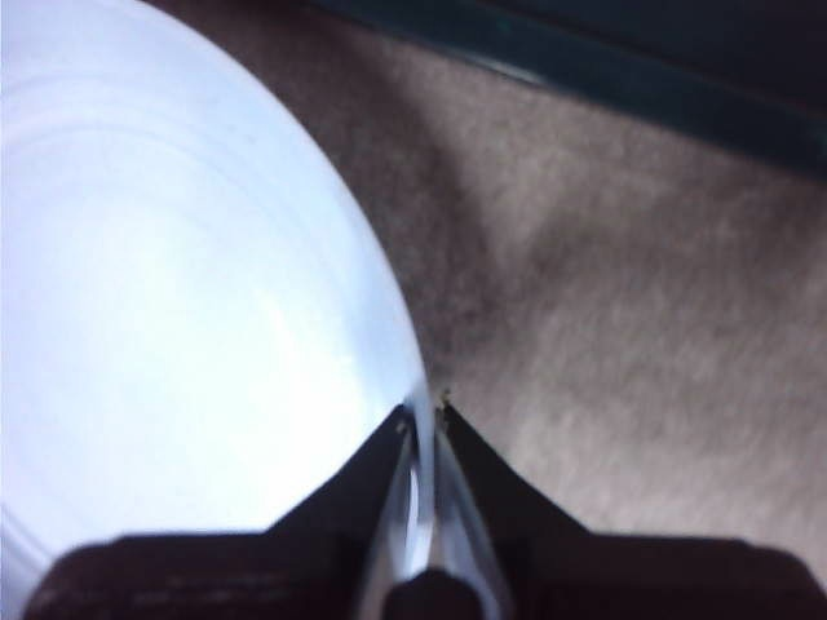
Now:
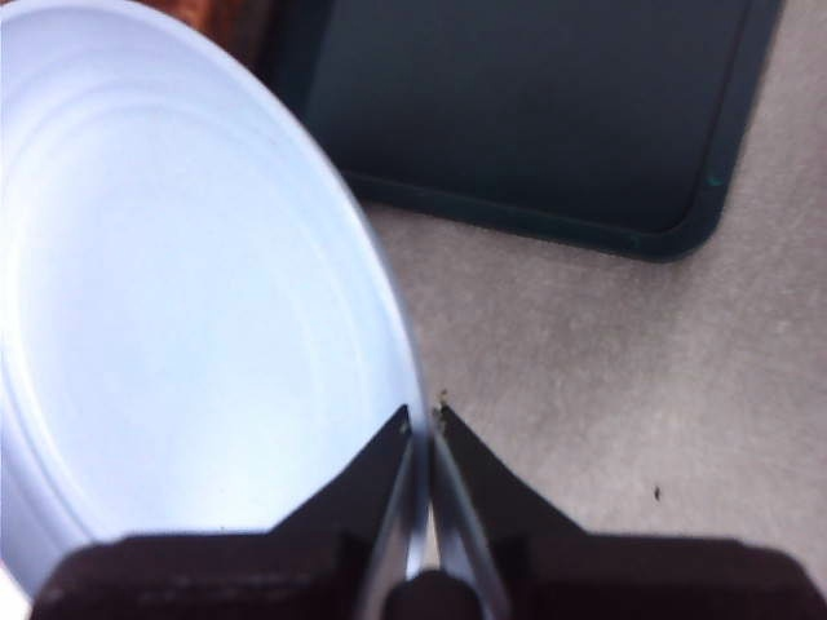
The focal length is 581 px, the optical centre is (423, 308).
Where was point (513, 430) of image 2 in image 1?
hidden
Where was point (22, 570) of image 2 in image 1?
out of view
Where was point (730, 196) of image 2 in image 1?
out of view
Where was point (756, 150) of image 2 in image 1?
out of view
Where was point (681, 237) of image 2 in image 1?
out of view
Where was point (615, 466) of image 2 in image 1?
hidden
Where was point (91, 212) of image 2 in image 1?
out of view
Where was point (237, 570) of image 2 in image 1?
on the gripper
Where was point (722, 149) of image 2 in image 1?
out of view
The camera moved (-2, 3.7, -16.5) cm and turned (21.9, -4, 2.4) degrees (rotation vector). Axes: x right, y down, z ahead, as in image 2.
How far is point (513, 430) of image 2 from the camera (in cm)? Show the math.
Match in image 1: hidden, so can't triangulate
Estimated depth ~ 28.2 cm
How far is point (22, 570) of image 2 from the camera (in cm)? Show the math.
Match in image 1: out of view, so can't triangulate
Estimated depth ~ 18.9 cm
